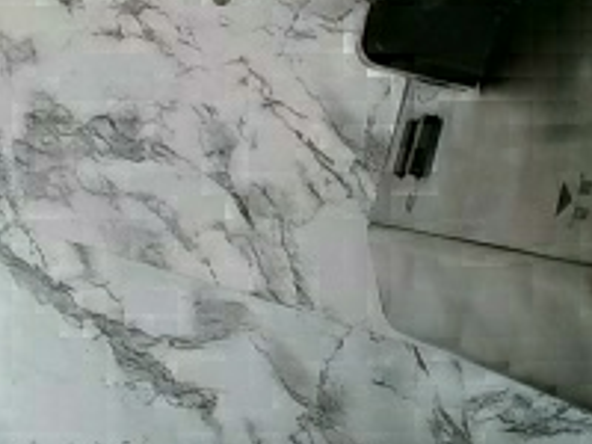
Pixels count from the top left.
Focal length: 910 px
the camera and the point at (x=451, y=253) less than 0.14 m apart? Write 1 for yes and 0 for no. 0
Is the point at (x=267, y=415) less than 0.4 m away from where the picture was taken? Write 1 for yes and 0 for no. 1
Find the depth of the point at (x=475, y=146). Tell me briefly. Looks like 0.190 m.
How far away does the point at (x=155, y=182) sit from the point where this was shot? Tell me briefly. It's about 0.278 m away.
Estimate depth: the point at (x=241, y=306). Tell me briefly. Approximately 0.284 m.
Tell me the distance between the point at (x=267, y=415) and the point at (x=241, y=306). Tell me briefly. Somewhere around 0.035 m.
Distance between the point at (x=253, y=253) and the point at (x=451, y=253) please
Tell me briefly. Somewhere around 0.101 m.
